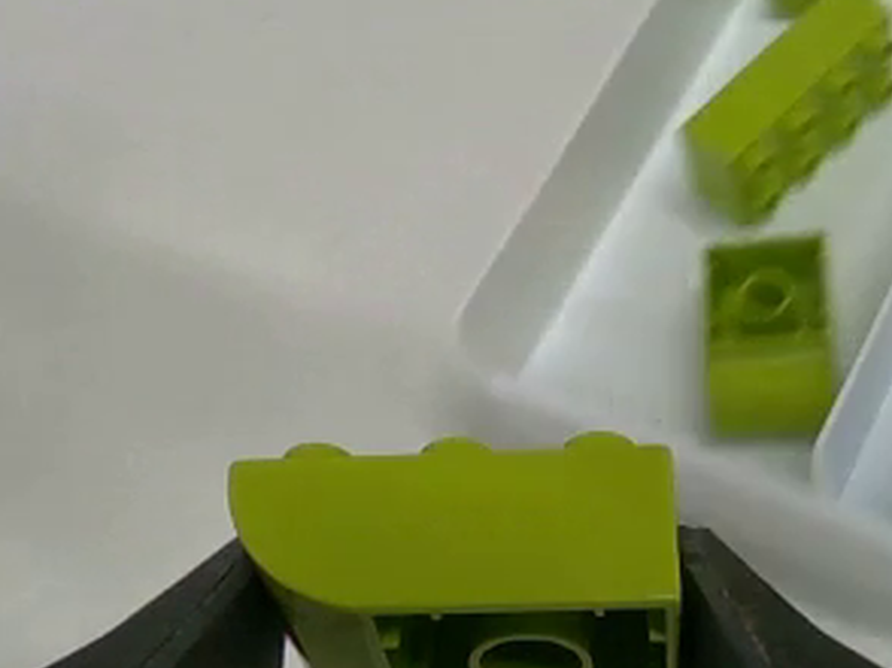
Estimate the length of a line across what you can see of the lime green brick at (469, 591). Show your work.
Actual span ≈ 4.1 cm
Endpoints: (277, 596), (677, 586)
Apparent span = sqrt((677 - 277)^2 + (596 - 586)^2) = 400 px
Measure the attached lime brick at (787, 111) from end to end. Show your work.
Actual span ≈ 6.8 cm
Endpoints: (698, 195), (889, 17)
Apparent span = sqrt((889 - 698)^2 + (195 - 17)^2) = 261 px
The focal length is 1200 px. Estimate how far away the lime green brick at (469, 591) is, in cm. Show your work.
Distance from the camera = focal length * actual span / apparent span = 1200 * 4.1 / 400 = 12.3 cm
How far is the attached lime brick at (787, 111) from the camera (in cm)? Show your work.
Distance from the camera = focal length * actual span / apparent span = 1200 * 6.8 / 261 = 31.3 cm
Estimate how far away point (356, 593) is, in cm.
11.9
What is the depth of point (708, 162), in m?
0.321
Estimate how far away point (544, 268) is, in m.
0.328
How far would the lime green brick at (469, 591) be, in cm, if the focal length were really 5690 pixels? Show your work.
Distance from the camera = focal length * actual span / apparent span = 5690 * 4.1 / 400 = 58.3 cm
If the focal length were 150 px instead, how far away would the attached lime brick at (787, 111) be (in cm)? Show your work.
Distance from the camera = focal length * actual span / apparent span = 150 * 6.8 / 261 = 3.9 cm
